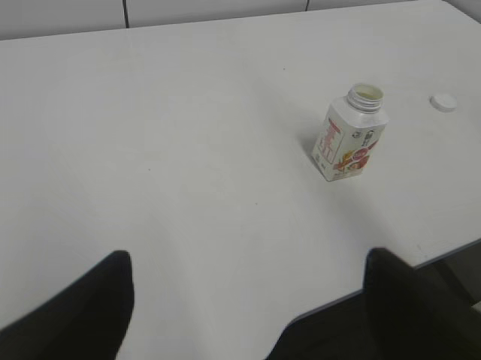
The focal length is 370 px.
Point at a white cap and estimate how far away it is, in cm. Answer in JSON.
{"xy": [445, 103], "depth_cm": 62.0}
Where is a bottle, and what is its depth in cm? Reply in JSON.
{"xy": [356, 120], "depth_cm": 40.3}
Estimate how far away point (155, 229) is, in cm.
39.9
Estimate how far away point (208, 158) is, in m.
0.477
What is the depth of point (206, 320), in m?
0.340
